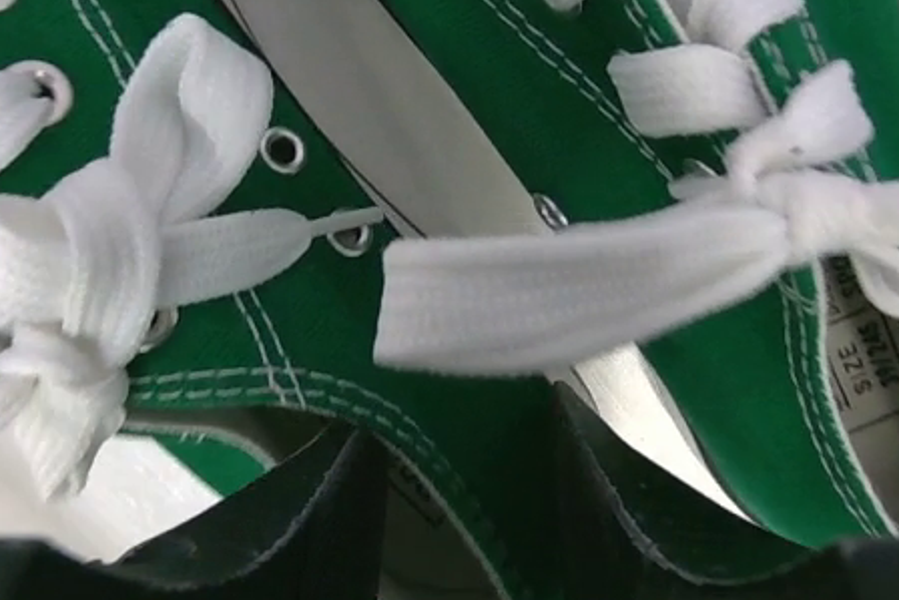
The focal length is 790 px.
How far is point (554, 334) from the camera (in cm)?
7.8
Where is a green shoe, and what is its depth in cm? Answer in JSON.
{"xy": [103, 173], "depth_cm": 9.5}
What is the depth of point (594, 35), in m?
0.108
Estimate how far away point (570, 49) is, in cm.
11.4
